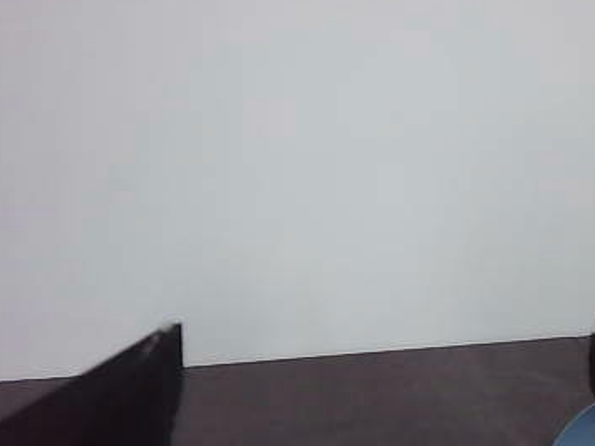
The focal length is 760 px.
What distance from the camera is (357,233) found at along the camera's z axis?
912 millimetres

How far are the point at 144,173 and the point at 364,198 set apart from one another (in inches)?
9.81

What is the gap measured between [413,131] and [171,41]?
28.6 cm

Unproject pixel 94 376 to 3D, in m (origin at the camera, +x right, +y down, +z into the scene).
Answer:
(-0.028, 0.021, 0.113)

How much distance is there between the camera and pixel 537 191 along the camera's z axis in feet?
3.024

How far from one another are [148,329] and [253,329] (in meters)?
0.121

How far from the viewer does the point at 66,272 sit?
885 mm

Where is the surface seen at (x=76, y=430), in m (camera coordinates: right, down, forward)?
(-0.026, 0.025, 0.098)

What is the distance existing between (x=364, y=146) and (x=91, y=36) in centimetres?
31.4

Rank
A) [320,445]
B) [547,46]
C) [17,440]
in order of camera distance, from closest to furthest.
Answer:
[17,440] → [320,445] → [547,46]

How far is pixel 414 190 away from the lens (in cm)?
90.3

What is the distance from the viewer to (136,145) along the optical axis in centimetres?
85.1

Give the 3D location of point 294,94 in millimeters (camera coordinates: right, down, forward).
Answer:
(-4, -144, 853)

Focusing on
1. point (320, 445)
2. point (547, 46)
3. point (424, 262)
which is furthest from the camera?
point (424, 262)

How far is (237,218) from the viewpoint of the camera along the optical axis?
889 millimetres

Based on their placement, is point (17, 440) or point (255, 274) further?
point (255, 274)

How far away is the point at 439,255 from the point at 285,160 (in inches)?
8.99

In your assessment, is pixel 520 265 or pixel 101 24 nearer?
pixel 101 24

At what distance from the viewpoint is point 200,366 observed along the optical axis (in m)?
0.935

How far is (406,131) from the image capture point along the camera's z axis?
88.0cm

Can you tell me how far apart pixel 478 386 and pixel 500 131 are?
0.305 metres

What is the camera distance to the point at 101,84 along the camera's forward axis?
2.719 feet

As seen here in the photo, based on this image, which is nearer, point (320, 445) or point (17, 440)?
point (17, 440)
